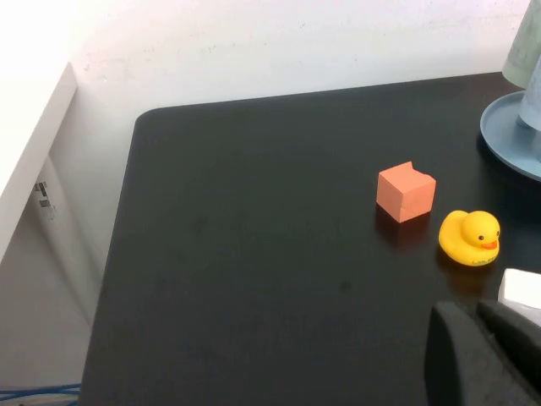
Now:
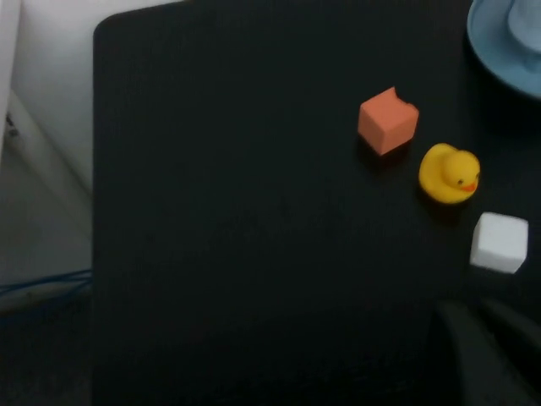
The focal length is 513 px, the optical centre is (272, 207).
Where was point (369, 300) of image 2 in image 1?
[387, 349]
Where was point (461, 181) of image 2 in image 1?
[481, 237]
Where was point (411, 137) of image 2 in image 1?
[429, 209]
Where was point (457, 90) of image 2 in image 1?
[474, 174]
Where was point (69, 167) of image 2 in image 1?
[88, 255]
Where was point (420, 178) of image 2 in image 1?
[440, 241]
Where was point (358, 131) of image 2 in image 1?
[377, 202]
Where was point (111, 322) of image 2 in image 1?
[106, 352]
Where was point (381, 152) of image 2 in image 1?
[400, 219]
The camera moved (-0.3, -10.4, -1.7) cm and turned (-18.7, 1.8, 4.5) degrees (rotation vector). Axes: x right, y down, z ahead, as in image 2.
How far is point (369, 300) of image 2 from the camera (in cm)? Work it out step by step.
Match in image 1: (387, 349)
Lens distortion: small
Without the rotation = (387, 349) rotated by (18.7, -1.8, -4.5) degrees = (371, 169)
Shift in y = 169 − 300 = -131 px
Pixels from centre = 169 − 207 = -38 px
Depth = (focal length × move down − pixels from centre × move ahead) / shift = (513 × (-10.4) − (-38) × (-1.7)) / (-131) = (-5335.2 − 64.6) / (-131) = -5399.8 / (-131) = 41.2 cm
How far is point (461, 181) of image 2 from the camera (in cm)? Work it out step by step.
Match in image 1: (481, 237)
Lens distortion: small
Without the rotation = (481, 237) rotated by (18.7, -1.8, -4.5) degrees = (465, 50)
Shift in y = 50 − 181 = -131 px
Pixels from centre = 50 − 207 = -157 px
Depth = (focal length × move down − pixels from centre × move ahead) / shift = (513 × (-10.4) − (-157) × (-1.7)) / (-131) = (-5335.2 − 266.9) / (-131) = -5602.1 / (-131) = 42.8 cm
